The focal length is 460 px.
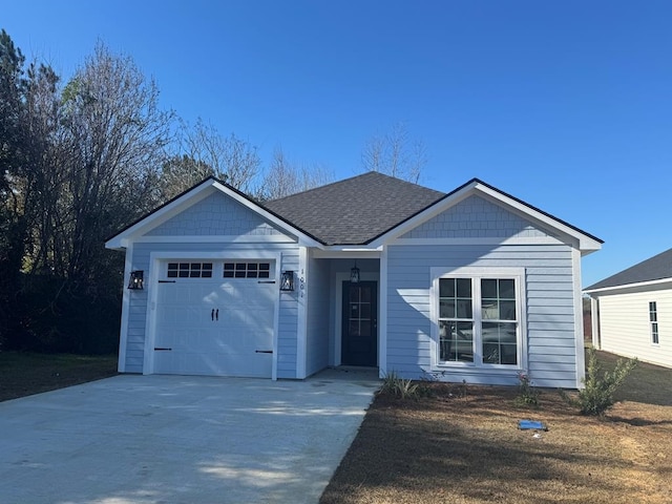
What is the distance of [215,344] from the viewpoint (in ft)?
31.2

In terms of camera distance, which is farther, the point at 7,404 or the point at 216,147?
the point at 216,147

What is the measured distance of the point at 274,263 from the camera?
960 centimetres

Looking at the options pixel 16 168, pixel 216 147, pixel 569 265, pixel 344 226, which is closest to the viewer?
pixel 569 265

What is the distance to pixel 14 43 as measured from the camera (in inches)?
561

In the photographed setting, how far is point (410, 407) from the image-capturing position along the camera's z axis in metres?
6.88

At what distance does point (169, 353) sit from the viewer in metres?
9.70

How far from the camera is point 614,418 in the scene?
6.55 meters

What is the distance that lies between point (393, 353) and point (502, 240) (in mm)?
3120

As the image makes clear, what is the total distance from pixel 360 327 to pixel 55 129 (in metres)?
10.8

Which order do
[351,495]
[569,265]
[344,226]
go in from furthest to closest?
[344,226] → [569,265] → [351,495]

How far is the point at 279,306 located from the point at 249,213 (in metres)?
2.07

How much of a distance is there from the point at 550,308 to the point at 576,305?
460mm

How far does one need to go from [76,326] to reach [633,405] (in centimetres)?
1361

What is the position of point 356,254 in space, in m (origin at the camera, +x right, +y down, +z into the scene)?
(0.44, 0.06, 9.79)

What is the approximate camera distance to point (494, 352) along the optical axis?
8.88 metres

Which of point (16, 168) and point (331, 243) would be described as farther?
point (16, 168)

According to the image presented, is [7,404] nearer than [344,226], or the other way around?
[7,404]

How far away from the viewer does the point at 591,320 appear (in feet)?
73.7

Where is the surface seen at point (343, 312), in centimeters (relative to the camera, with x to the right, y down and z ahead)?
(19, 149, 1126)

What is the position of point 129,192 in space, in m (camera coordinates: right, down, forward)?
(-6.75, -1.94, 14.94)

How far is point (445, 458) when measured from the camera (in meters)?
4.59

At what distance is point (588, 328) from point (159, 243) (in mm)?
24394
